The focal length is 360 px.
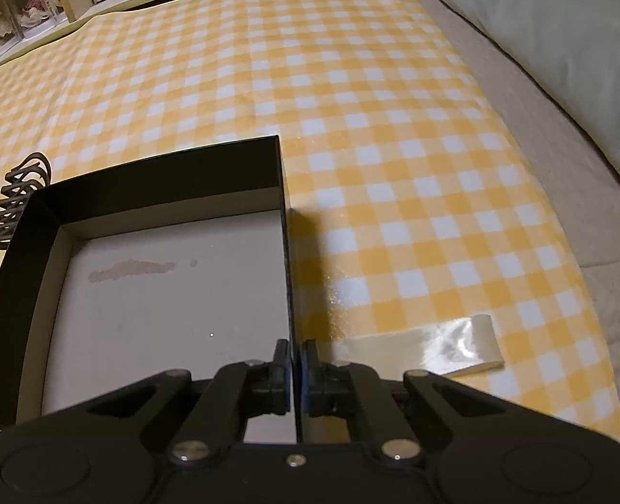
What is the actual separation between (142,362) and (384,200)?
7.74 inches

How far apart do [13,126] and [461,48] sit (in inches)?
23.68

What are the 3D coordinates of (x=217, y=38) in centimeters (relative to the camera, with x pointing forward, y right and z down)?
(37.8, -11.2, -26.5)

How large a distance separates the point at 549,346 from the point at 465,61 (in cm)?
32.7

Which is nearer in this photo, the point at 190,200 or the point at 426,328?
the point at 426,328

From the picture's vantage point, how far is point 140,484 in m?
0.04

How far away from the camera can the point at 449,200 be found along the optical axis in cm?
24.9

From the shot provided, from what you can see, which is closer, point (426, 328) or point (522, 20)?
point (426, 328)

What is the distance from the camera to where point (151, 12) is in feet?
1.47

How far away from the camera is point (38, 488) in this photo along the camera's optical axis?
0.03 meters

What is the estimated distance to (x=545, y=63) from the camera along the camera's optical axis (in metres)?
0.29

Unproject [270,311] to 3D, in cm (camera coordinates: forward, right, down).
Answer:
(21.2, -2.4, 3.5)

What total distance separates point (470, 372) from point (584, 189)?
218mm

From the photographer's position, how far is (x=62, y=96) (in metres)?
0.35

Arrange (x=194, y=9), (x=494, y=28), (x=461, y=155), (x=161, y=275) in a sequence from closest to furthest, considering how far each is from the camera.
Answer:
(x=161, y=275)
(x=461, y=155)
(x=494, y=28)
(x=194, y=9)

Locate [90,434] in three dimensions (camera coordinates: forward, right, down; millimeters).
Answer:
(51, -40, 34)

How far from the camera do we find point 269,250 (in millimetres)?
234

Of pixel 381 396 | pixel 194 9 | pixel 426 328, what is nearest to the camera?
pixel 381 396

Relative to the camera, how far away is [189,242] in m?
0.24

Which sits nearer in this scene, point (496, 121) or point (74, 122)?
point (496, 121)

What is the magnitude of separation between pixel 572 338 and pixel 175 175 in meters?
0.28

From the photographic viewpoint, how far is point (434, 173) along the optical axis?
0.26 m

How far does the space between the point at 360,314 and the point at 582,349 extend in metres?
0.16
